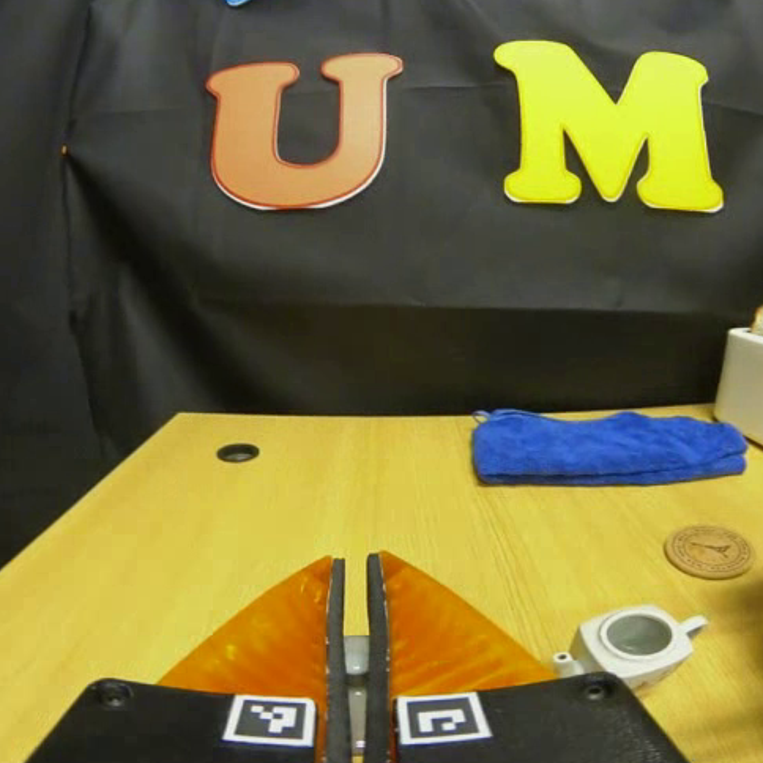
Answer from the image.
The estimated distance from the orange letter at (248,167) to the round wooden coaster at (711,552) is 77 centimeters.
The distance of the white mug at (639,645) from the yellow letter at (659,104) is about 74 centimeters.
